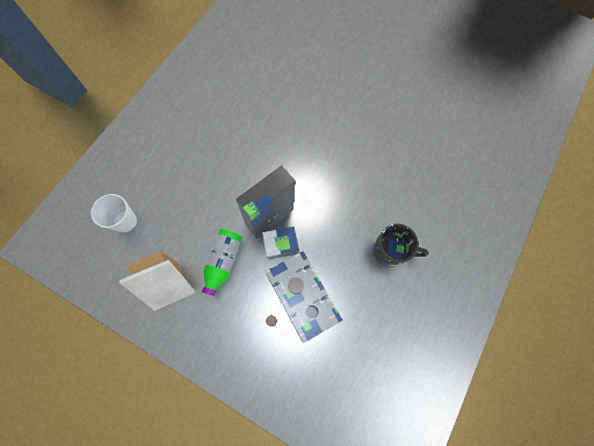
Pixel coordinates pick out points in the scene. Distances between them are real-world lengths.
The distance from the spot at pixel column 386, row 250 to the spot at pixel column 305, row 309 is 25.9 centimetres.
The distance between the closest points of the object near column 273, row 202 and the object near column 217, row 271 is 2.7 centimetres.
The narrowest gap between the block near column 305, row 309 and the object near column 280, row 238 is 1.0 centimetres.
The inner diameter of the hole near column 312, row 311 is 2.8 centimetres.
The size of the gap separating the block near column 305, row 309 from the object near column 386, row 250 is 15.3 centimetres.
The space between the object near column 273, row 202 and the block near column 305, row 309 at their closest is 9.2 centimetres.
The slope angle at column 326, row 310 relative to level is 0°.
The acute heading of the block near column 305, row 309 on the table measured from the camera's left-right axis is 61°.
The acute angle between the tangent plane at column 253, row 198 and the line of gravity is 90°.
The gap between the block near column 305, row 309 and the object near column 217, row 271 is 8.1 centimetres.
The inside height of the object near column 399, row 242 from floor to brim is 7.6 centimetres.
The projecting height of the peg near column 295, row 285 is 1.7 centimetres.
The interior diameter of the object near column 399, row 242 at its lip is 8.0 centimetres.
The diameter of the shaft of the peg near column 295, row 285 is 3.4 centimetres.
